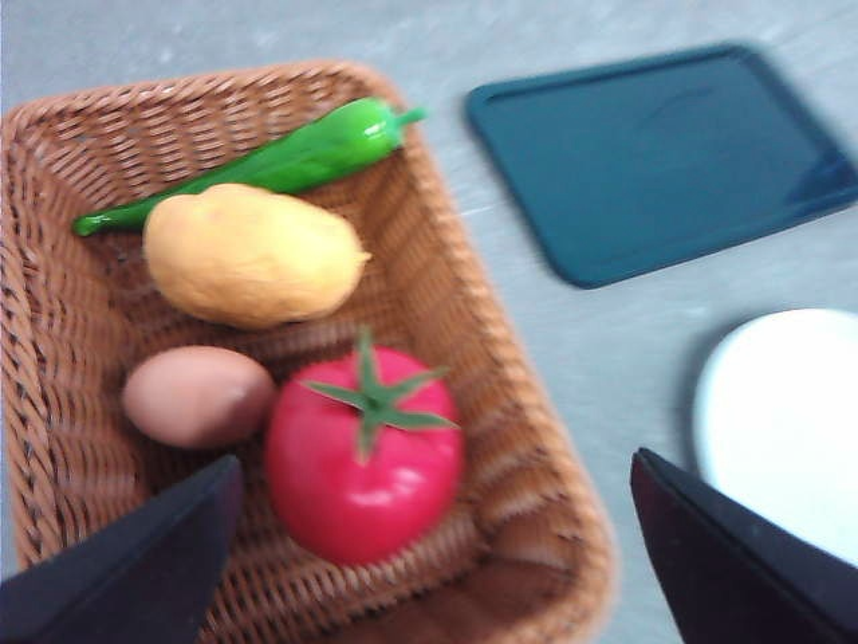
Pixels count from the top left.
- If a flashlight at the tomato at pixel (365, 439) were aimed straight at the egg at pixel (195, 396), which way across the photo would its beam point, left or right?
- Left
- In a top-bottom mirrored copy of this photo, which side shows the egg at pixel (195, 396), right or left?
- Left
